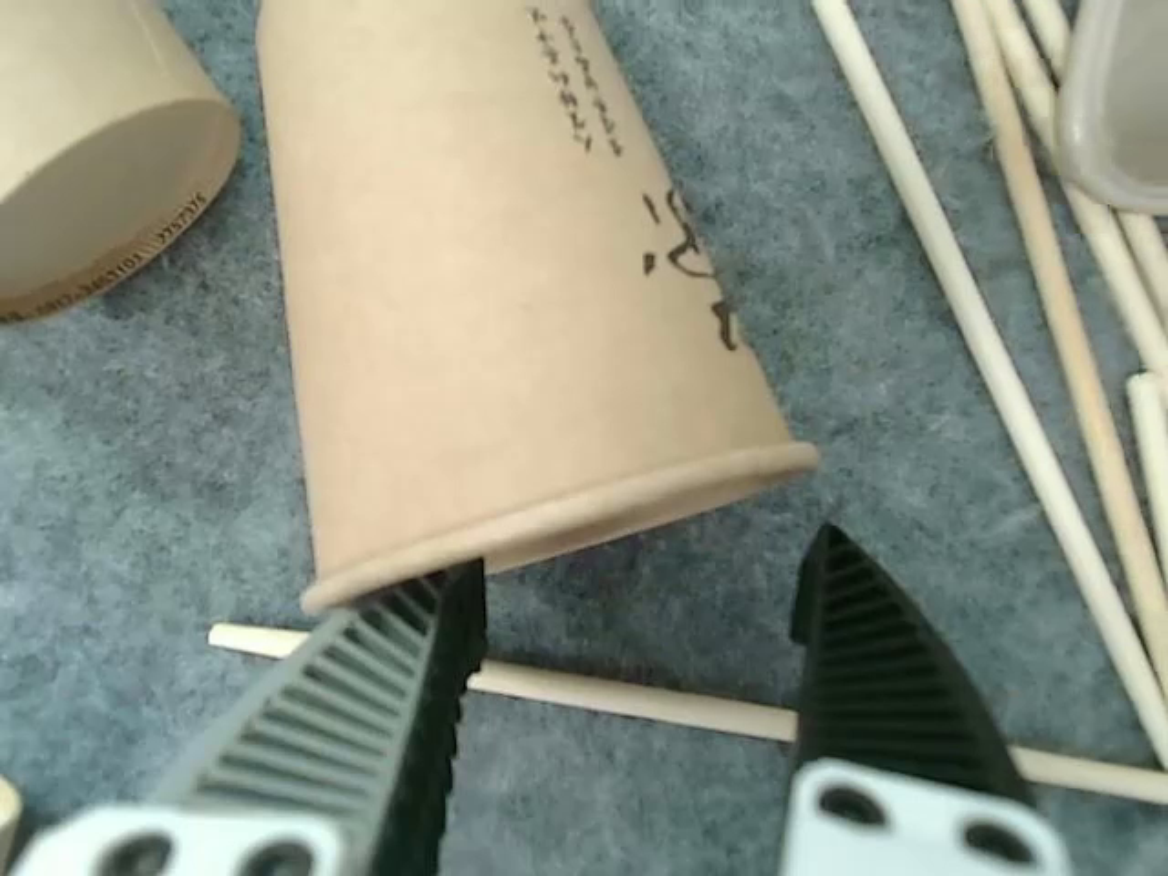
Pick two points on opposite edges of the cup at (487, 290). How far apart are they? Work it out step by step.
True span ≈ 6.0 cm
Edges: (287, 306), (713, 272)
Span in the image = sqrt((713 - 287)^2 + (306 - 272)^2) = 427 px
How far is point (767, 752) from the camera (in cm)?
16.4
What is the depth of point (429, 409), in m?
0.10
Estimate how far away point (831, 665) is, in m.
0.10
